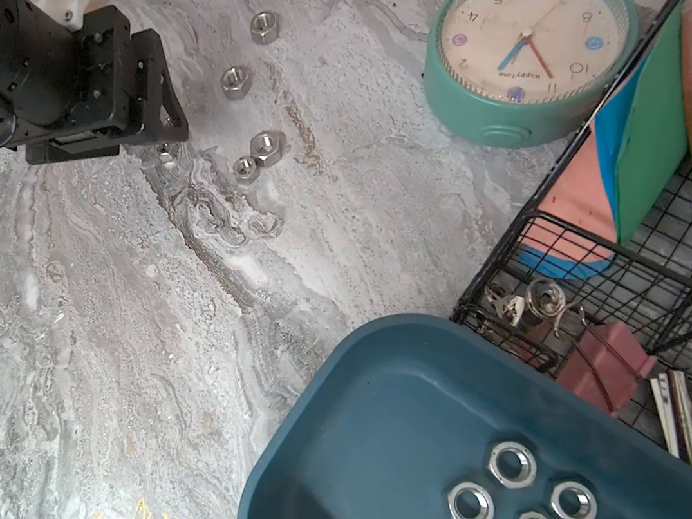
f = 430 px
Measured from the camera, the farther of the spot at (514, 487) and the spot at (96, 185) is the spot at (96, 185).
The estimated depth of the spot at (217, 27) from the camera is 420 mm.
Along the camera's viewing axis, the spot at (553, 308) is 283 mm out.
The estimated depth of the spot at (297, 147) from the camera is 363 mm.
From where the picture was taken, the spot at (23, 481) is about 265 mm away.
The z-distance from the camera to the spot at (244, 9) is 426 mm.
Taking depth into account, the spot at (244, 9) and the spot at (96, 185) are 212 mm apart.
